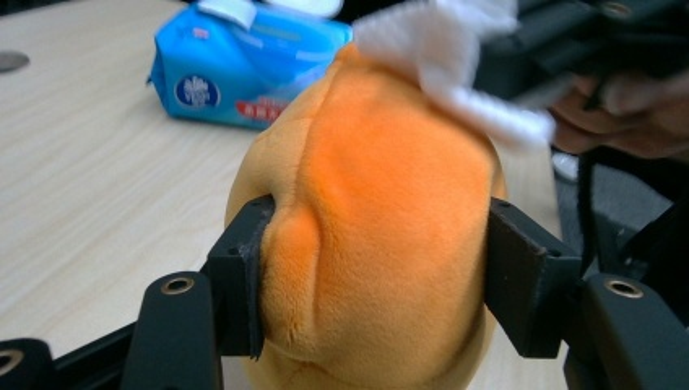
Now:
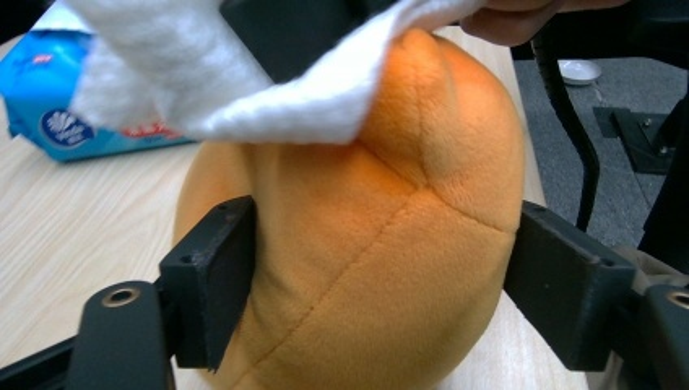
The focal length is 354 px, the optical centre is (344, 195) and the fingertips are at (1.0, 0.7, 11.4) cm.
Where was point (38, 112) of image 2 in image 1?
[181, 72]
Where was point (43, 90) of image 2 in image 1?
[194, 56]
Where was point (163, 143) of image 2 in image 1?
[263, 127]
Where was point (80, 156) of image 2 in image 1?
[190, 116]
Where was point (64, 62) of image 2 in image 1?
[217, 41]
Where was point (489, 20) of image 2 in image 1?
[563, 127]
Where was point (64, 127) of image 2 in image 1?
[194, 89]
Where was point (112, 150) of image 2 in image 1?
[222, 120]
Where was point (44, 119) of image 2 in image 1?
[183, 78]
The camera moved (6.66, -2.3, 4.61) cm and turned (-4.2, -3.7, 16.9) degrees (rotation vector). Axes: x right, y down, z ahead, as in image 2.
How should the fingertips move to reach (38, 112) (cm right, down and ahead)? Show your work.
Same point in image 1: (181, 72)
Lens distortion: small
Corrected for the turn = (181, 72) rotated by (4.2, 3.7, -16.9) degrees = (172, 96)
Shift in x = 172 − 38 = 134 px
Pixels from centre = 172 − 344 = -172 px
Depth = (focal length × move right − pixels from centre × move ahead) / shift = (354 × 6.66 − (-172) × 4.61) / 134 = (2357.64 − (-792.92)) / 134 = 3150.56 / 134 = 23.5 cm
Right of the camera ≈ -20.6 cm
Down from the camera ≈ -5.5 cm
Offset = (right, down, depth) − fingertips = (-20.6, -5.5, 23.5) − (1.0, 0.7, 11.4) = (-21.6, -6.2, 12.1) cm
Between the fingers? no
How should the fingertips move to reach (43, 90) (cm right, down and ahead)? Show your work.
Same point in image 1: (194, 56)
Lens distortion: small
Corrected for the turn = (194, 56) rotated by (4.2, 3.7, -16.9) degrees = (179, 77)
Shift in x = 179 − 43 = 136 px
Pixels from centre = 179 − 344 = -165 px
Depth = (focal length × move right − pixels from centre × move ahead) / shift = (354 × 6.66 − (-165) × 4.61) / 136 = (2357.64 − (-760.65)) / 136 = 3118.29 / 136 = 22.9 cm
Right of the camera ≈ -19.7 cm
Down from the camera ≈ -6.9 cm
Offset = (right, down, depth) − fingertips = (-19.7, -6.9, 22.9) − (1.0, 0.7, 11.4) = (-20.7, -7.6, 11.5) cm
Between the fingers? no
